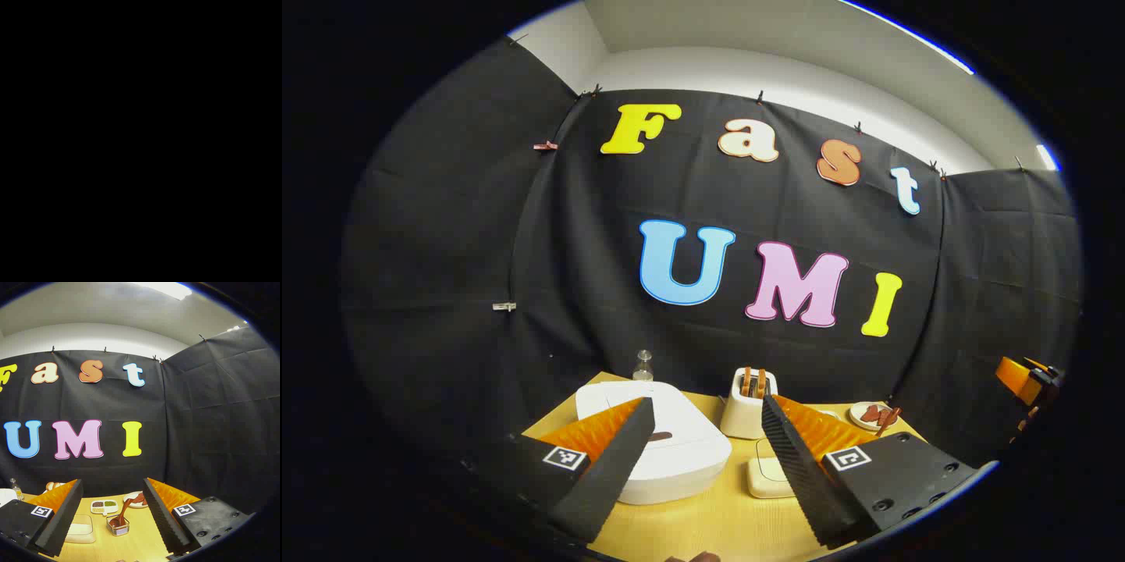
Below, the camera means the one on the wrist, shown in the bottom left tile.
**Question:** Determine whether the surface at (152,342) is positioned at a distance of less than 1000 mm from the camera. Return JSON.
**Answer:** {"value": false}

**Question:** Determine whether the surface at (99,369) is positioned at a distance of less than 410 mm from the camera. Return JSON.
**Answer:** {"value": false}

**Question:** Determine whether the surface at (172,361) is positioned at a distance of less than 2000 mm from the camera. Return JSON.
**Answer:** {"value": true}

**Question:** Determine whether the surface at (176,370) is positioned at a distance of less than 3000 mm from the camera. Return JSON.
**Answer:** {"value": true}

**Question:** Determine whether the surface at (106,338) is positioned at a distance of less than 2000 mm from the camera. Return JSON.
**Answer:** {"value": true}

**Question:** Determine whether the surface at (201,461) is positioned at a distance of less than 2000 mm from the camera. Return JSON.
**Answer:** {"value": true}

